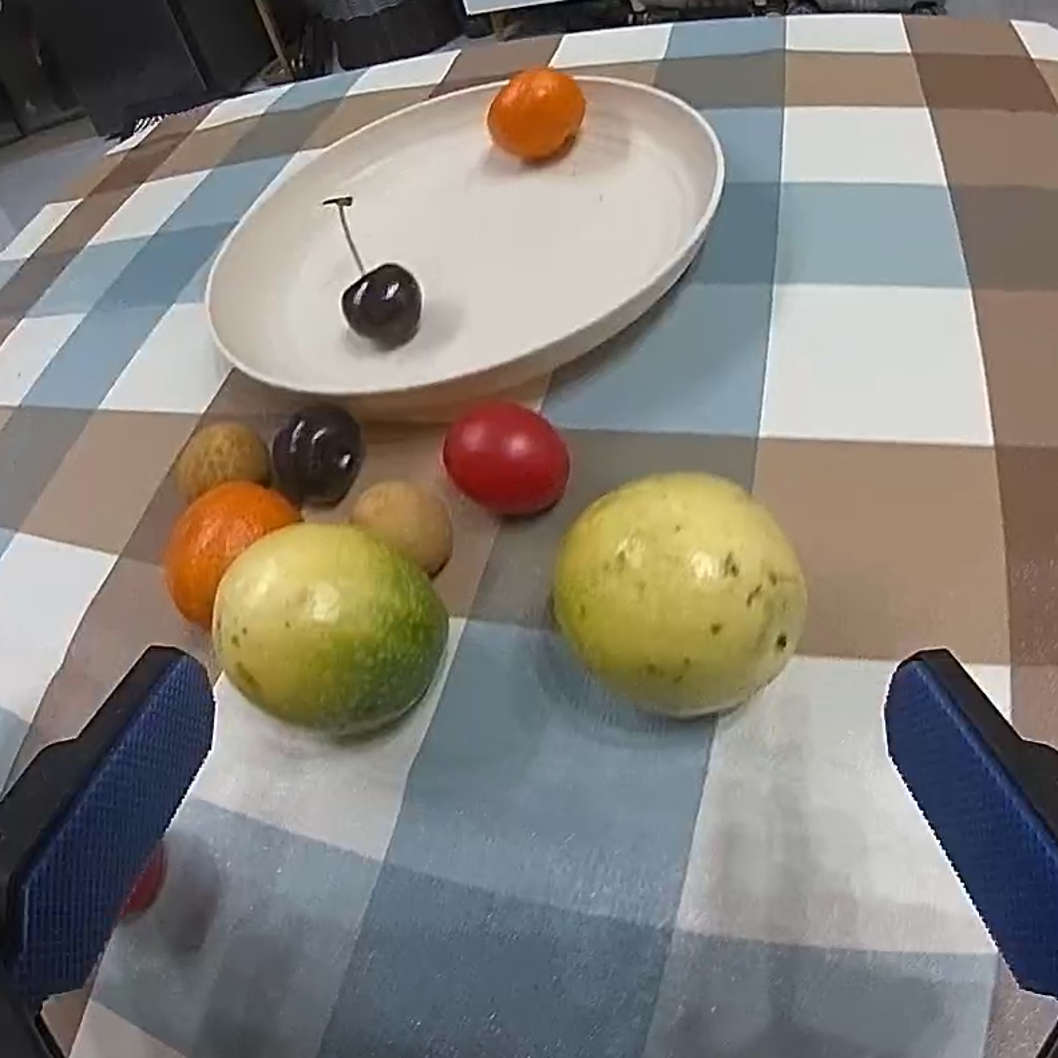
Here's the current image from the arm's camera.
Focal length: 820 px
- 2.6 cm of clearance, enough for the small red tomato at [507, 455]?
- No.
- Estimate how far the cream plate at [537, 262] lies from the small red tomato at [507, 455] in the physical scene. (Unit: centimetres)
- ~12.3 cm.
